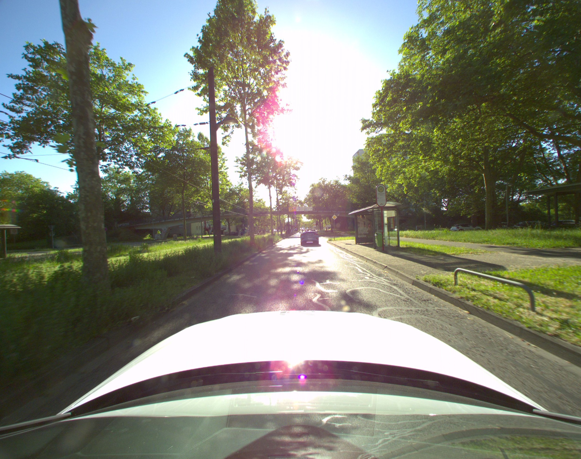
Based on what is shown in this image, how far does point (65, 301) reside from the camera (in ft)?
8.50

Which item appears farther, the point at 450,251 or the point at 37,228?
the point at 37,228

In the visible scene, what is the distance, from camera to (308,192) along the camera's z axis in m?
67.9

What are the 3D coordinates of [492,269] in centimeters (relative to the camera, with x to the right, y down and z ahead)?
(553, 113, 609)

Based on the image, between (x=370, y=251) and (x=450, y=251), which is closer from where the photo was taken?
(x=450, y=251)

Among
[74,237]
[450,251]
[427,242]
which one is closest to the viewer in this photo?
[450,251]

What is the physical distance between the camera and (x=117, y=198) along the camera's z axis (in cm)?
5379

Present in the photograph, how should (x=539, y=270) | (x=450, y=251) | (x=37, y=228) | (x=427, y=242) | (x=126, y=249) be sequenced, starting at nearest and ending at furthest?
1. (x=539, y=270)
2. (x=450, y=251)
3. (x=427, y=242)
4. (x=126, y=249)
5. (x=37, y=228)

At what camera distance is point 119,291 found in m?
3.31

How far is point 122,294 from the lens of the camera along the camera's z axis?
10.9 feet

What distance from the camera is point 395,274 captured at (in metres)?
6.75

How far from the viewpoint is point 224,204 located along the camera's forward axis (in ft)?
224

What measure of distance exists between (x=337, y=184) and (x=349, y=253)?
5352 centimetres

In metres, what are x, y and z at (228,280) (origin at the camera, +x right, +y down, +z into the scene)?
(-1.99, 1.55, 6.60)

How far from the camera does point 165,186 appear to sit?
26.4 metres

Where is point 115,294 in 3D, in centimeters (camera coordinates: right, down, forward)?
(-282, 103, 342)

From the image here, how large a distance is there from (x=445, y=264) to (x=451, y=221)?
166 feet

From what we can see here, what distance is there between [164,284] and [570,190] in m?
28.5

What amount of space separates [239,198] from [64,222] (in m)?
38.0

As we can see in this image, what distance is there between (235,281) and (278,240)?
20.2 m

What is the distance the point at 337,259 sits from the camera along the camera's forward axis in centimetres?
1037

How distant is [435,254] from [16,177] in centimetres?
8762

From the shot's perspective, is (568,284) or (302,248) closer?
(568,284)
